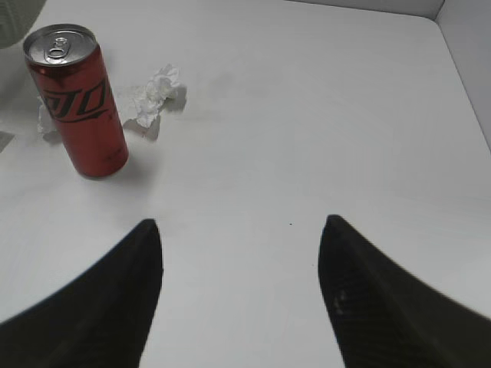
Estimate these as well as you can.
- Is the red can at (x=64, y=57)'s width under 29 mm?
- No
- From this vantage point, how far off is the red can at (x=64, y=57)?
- 27.7 cm
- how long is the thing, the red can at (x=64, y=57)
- 14.2 cm
